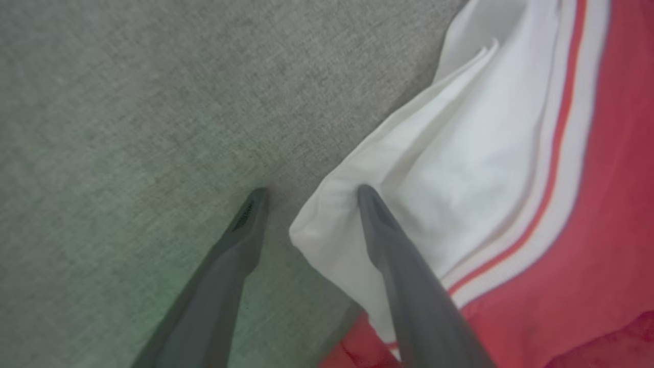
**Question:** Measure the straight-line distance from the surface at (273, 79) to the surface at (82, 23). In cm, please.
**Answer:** Around 5.7 cm.

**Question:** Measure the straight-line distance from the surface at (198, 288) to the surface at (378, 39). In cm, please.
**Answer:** Around 9.3 cm.

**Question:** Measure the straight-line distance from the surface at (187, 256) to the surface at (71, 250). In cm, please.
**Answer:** Around 3.5 cm.

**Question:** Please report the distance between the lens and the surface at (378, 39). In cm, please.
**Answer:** The surface at (378, 39) sits about 8.5 cm away.

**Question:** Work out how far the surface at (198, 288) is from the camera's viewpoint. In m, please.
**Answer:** Around 0.062 m.

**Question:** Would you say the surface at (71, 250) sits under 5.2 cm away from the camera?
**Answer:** no

